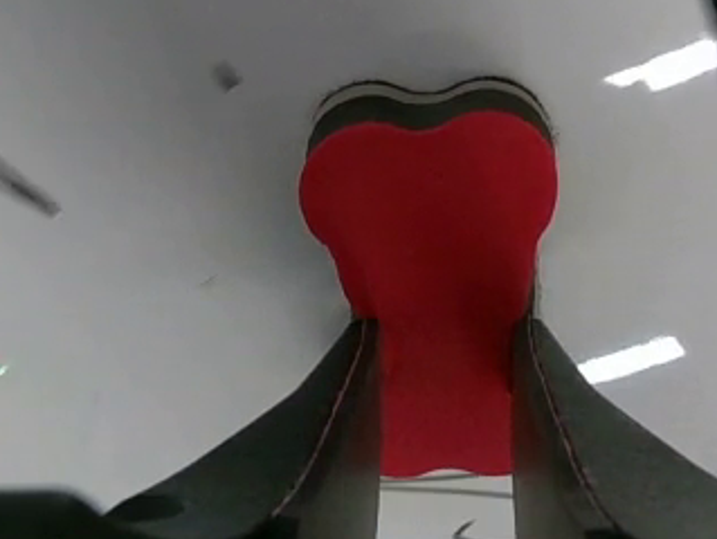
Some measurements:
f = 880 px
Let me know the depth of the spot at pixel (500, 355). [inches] 5.9 in
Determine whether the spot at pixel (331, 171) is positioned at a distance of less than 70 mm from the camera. No
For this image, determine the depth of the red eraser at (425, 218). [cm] 13.8 cm
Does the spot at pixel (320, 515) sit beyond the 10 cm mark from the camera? No
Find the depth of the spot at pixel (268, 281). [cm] 16.3 cm
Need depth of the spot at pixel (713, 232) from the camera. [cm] 15.4 cm
